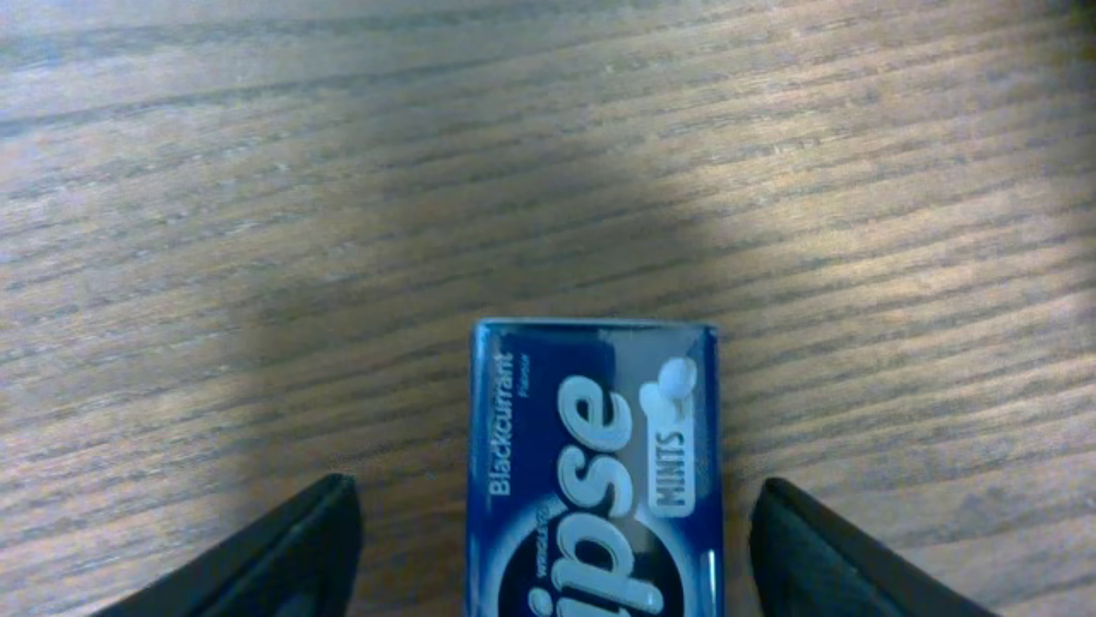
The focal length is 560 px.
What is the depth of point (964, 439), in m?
0.108
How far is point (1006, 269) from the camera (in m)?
0.114
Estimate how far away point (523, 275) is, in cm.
10.9
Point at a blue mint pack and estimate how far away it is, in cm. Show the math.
Position in the image: (595, 499)
Edge pixels: (470, 467), (718, 467)
Span in pixels = 718 − 470 = 248 px
Physical span ≈ 3.7 cm
Distance = focal length × physical span / span in pixels = 560 × 3.7 / 248 = 8.4 cm
